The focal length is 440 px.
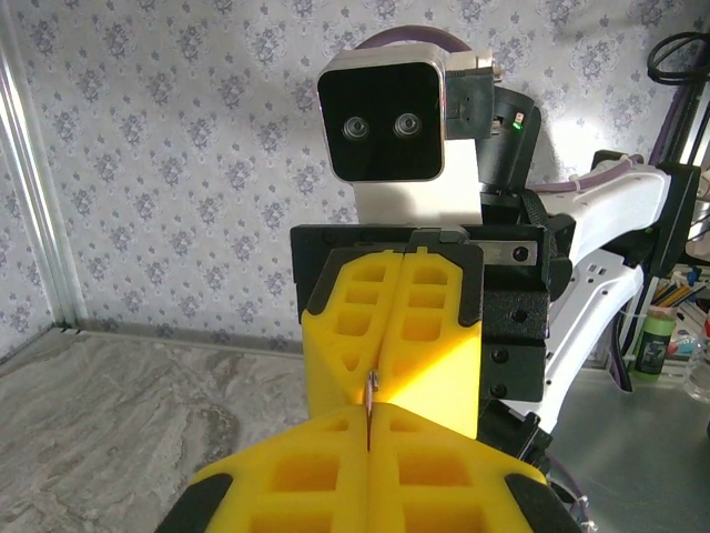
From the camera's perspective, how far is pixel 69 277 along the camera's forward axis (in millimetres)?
828

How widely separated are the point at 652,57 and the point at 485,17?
0.708ft

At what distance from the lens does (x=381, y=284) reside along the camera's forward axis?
0.434 ft

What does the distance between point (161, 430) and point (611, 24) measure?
812mm

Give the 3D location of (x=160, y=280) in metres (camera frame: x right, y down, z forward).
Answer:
(-0.379, 0.025, 0.820)

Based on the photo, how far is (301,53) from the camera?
2.074ft

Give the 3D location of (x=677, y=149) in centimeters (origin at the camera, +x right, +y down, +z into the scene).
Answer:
(43.7, -16.2, 59.3)

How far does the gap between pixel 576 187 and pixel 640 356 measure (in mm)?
515

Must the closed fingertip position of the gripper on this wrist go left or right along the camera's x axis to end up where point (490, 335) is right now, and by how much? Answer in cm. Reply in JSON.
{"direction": "right", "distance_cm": 4.9}

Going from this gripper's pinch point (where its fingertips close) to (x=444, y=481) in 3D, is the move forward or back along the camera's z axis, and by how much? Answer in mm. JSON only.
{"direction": "back", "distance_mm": 20}

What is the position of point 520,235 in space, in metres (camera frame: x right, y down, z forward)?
(0.061, -0.012, 0.165)

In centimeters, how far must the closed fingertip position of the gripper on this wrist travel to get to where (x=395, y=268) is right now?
5.9

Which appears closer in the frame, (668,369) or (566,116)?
(566,116)

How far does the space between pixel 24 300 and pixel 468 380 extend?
911 millimetres

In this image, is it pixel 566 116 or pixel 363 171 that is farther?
pixel 566 116

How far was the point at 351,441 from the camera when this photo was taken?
0.241 feet

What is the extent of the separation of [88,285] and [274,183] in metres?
0.445

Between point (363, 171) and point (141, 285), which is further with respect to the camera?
point (141, 285)

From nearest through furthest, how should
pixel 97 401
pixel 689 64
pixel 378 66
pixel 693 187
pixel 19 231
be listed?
pixel 378 66, pixel 693 187, pixel 689 64, pixel 97 401, pixel 19 231

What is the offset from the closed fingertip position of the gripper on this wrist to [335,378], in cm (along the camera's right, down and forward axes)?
(-0.7, -0.8, 1.2)

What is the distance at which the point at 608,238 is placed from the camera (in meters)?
0.381

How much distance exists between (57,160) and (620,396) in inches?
40.10

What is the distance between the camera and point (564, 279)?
284 mm

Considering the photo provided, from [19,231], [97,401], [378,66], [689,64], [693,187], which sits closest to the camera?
[378,66]

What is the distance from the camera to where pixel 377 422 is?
8.0cm

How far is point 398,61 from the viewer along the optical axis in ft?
0.451

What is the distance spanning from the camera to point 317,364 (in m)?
0.114
